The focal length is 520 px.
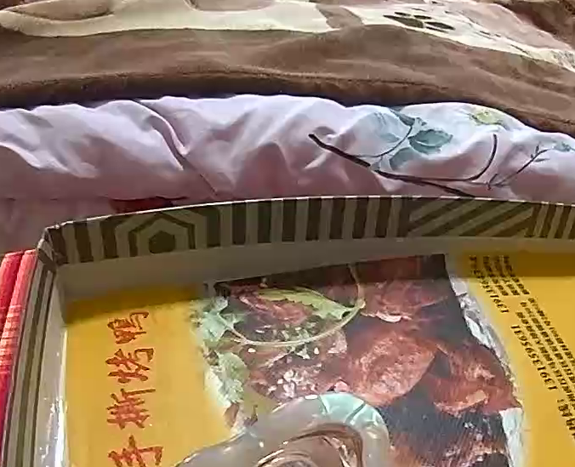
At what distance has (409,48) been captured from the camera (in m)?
0.744

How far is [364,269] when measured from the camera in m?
0.226

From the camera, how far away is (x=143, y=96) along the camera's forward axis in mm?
505

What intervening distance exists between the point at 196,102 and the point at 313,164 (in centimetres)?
12.8

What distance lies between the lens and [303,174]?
0.474 meters

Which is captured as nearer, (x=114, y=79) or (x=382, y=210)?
(x=382, y=210)

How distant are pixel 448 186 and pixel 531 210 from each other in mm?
257

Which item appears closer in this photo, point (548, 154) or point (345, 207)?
point (345, 207)

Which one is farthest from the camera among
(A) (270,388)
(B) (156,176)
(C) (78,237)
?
(B) (156,176)

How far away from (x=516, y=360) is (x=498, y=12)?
4.457 feet

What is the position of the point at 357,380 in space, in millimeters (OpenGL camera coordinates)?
(25, -50, -175)

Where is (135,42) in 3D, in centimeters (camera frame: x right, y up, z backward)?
(-18.6, 25.7, -63.0)

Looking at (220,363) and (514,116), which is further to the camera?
(514,116)

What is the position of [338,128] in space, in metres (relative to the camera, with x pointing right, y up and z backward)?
(0.047, 0.101, -0.484)

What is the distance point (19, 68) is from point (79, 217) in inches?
8.75

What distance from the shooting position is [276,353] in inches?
7.21

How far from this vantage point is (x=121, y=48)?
60.7 cm

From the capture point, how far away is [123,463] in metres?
0.143

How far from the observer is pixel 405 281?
0.224 m

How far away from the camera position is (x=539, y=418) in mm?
168

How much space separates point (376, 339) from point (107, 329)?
0.102 m

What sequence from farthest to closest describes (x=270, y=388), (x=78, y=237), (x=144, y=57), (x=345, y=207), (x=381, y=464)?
(x=144, y=57), (x=345, y=207), (x=78, y=237), (x=270, y=388), (x=381, y=464)

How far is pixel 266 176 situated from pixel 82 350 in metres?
0.310
